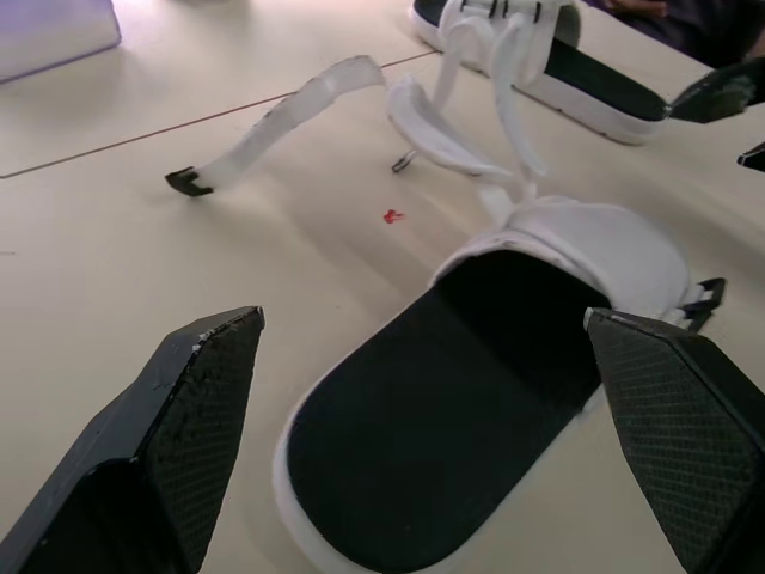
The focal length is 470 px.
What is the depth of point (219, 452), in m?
0.076
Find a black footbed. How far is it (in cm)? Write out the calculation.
Location: (415, 437)
Edge pixels: (376, 334), (523, 474)
Size in the image = √((523 - 376)² + (474 - 334)²) = 203 px
Real size ≈ 7.2 cm
Depth = focal length × real size / size in the image = 470 × 7.2 / 203 = 16.7 cm
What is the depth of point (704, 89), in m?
0.231
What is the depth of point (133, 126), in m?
0.256
